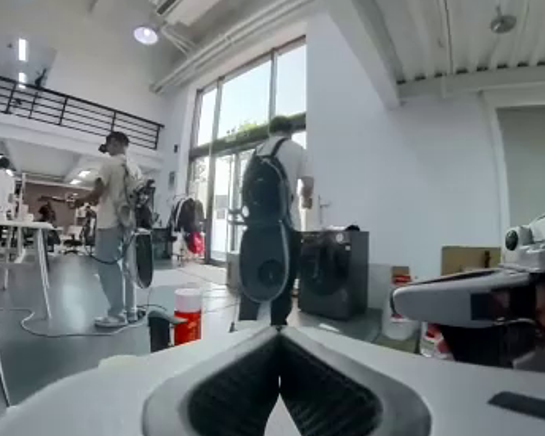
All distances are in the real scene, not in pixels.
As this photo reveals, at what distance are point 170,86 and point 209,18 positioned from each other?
7.210ft

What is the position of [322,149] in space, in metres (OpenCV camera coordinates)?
(0.695, -0.951, 3.209)

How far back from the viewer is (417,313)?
0.17 m

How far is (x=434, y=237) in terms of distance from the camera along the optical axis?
2308 mm

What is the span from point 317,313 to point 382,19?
281.8cm

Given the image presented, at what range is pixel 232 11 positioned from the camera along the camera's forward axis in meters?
4.26

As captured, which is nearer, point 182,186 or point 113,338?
point 113,338

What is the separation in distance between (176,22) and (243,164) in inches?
149.39

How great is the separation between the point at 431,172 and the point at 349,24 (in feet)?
5.85

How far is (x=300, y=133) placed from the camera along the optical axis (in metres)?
3.80

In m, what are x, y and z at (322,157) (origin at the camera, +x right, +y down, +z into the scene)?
(0.693, -0.837, 3.211)

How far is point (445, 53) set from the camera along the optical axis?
1.79 meters

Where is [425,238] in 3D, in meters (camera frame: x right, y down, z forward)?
(1.684, 0.236, 2.366)

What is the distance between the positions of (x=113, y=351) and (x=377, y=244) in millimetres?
2732

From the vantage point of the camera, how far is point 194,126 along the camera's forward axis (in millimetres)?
5734

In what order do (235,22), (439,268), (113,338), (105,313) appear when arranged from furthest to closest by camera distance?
(235,22), (439,268), (105,313), (113,338)

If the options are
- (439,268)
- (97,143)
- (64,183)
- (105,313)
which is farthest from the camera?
(64,183)

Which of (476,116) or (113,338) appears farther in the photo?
(476,116)

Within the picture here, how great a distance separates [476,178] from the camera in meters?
2.06

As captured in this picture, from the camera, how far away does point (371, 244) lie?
2.73 metres

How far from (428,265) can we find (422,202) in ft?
2.32

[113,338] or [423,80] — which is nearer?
[113,338]

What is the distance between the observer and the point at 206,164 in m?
5.30
